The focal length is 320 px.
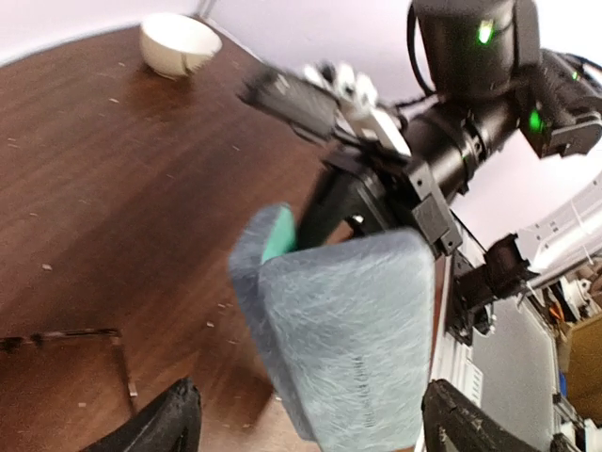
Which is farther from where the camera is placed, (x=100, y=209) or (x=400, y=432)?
(x=100, y=209)

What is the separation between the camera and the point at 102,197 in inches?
10.11

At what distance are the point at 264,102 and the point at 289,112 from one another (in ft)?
0.045

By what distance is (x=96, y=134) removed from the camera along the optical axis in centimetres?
28.1

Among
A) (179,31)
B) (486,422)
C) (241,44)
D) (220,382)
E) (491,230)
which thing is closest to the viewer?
(486,422)

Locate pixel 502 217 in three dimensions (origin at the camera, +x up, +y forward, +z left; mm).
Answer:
(42, 626, -438)

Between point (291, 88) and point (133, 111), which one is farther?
point (133, 111)

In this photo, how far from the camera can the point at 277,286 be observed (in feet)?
0.365

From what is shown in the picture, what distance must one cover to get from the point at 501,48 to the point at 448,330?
416mm

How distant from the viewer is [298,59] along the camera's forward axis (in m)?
0.579

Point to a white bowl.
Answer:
[179,42]

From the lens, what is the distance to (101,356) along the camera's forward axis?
19.4 cm

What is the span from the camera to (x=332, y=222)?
178 millimetres

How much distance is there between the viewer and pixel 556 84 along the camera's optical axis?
15.6cm

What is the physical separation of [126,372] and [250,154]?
0.297m

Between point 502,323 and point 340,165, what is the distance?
0.583 meters

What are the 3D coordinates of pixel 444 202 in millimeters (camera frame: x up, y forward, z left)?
(17, 160, -73)

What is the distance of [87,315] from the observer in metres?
0.202
